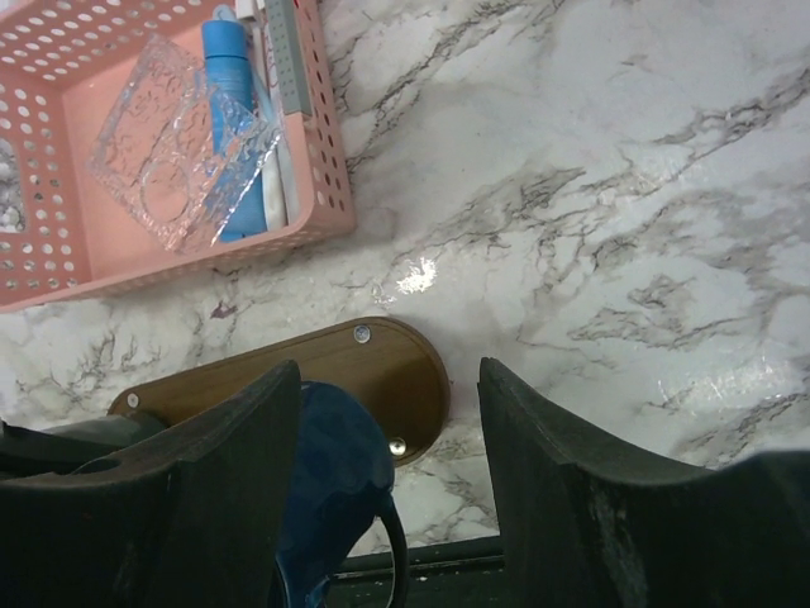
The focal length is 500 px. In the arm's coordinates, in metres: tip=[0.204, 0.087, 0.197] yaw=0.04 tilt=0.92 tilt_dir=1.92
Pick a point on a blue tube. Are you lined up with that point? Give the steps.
Blue tube: pixel (229, 72)
Where the gripper would land if it went straight down: (509, 333)
Offset right in the picture ≈ -0.176 m
Offset up in the picture ≈ 0.178 m
Picture right, in the arm's axes = (cos(yaw), sin(yaw)) = (cos(0.04), sin(0.04)) = (0.999, 0.040)
Picture up, in the arm's axes = (-sin(yaw), cos(yaw)) = (-0.040, 0.999)
Move = offset right × picture right + offset up × picture up = -0.176 × (0.999, 0.040) + 0.178 × (-0.040, 0.999) = (-0.183, 0.171) m
New position = tip + move = (0.204, 0.087) + (-0.183, 0.171) = (0.021, 0.258) m
Length of the move = √((-0.183)² + 0.171²) = 0.250 m
Lined up (within 0.02 m)? 0.250 ≥ 0.02, so no
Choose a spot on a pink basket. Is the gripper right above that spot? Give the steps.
Pink basket: pixel (68, 53)
Where the gripper would land if it went straight down: (509, 333)
Offset right in the picture ≈ -0.342 m
Offset up in the picture ≈ 0.226 m
Picture right, in the arm's axes = (cos(yaw), sin(yaw)) = (cos(0.04), sin(0.04)) = (0.999, 0.040)
Picture up, in the arm's axes = (-sin(yaw), cos(yaw)) = (-0.040, 0.999)
Move = offset right × picture right + offset up × picture up = -0.342 × (0.999, 0.040) + 0.226 × (-0.040, 0.999) = (-0.351, 0.212) m
New position = tip + move = (0.204, 0.087) + (-0.351, 0.212) = (-0.147, 0.299) m
Length of the move = √((-0.351)² + 0.212²) = 0.410 m
Lined up (within 0.02 m)? 0.410 ≥ 0.02, so no
